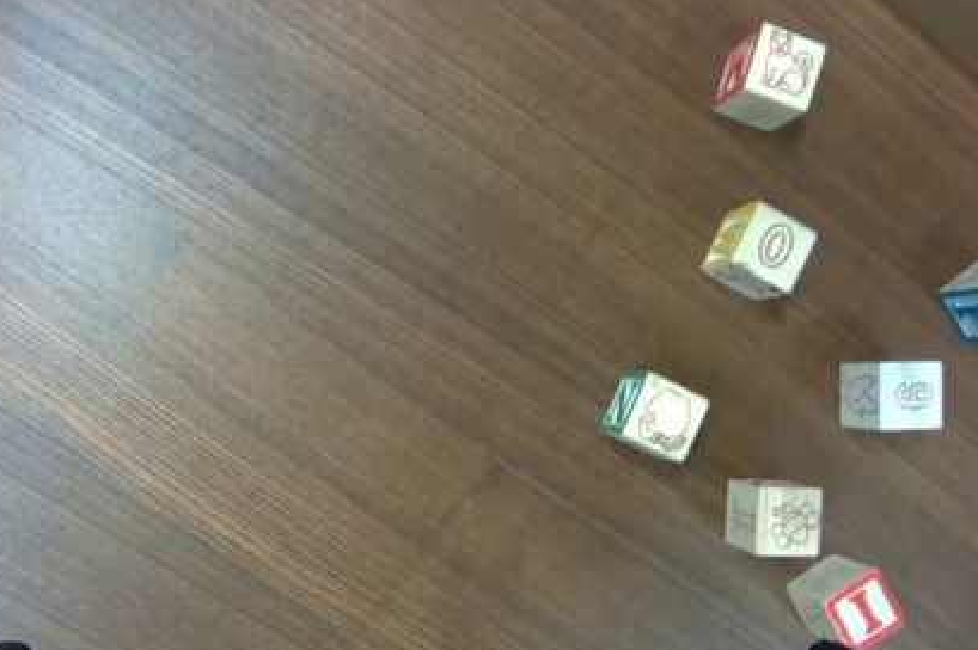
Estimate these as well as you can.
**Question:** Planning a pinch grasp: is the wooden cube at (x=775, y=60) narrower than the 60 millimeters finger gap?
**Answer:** yep

